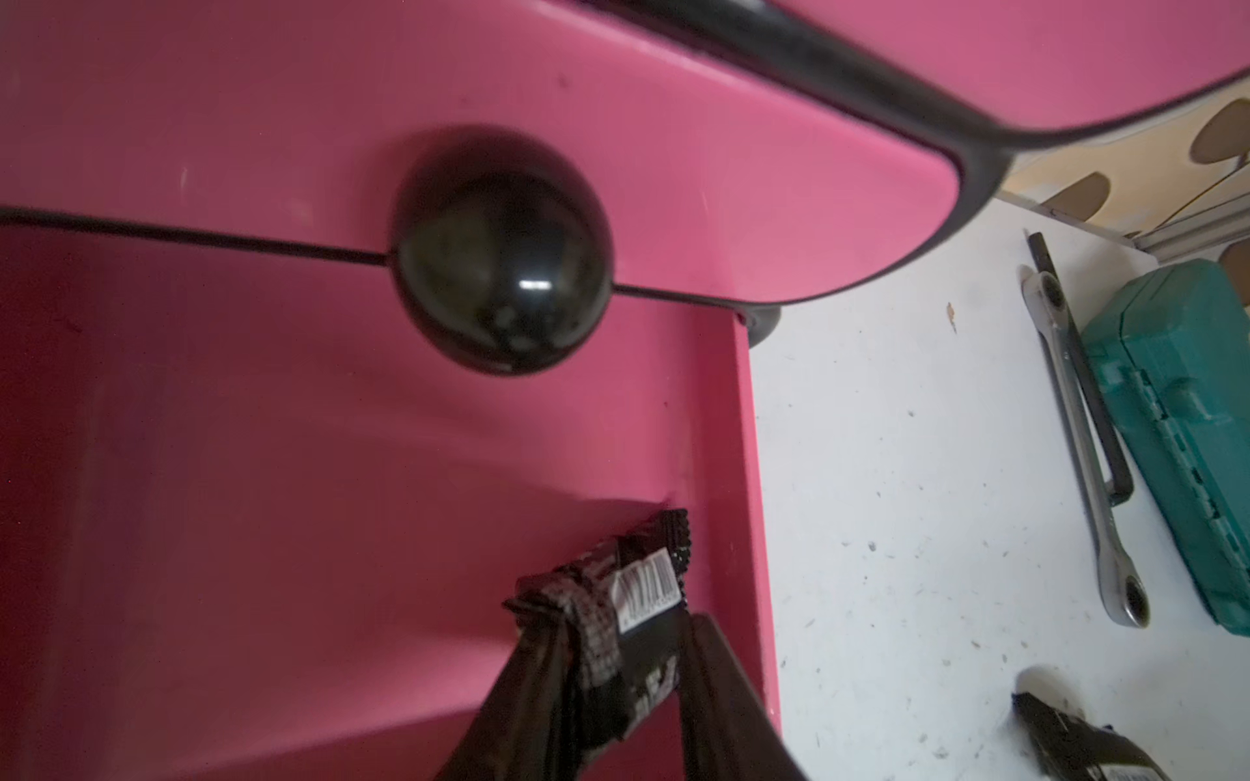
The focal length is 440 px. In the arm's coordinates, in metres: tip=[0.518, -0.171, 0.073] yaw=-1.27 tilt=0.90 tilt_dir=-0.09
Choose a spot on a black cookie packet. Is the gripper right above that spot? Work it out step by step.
Black cookie packet: pixel (642, 587)
Spot straight below the gripper: (611, 629)
Offset right in the image: about 0.012 m
Offset up in the image: about 0.008 m
Image right, in the arm's axes = (cos(yaw), sin(yaw)) = (cos(-1.27), sin(-1.27)) = (0.296, -0.955)
Image up, in the arm's axes = (-sin(yaw), cos(yaw)) = (0.955, 0.296)
Move = offset right * image right + offset up * image up = 0.012 * (0.296, -0.955) + 0.008 * (0.955, 0.296) = (0.011, -0.009) m
New position = tip + move = (0.518, -0.171) + (0.011, -0.009) = (0.529, -0.180) m
Length of the move = sqrt(0.011^2 + (-0.009)^2) = 0.014 m
Lined up (within 0.02 m)? 0.014 < 0.02, so yes
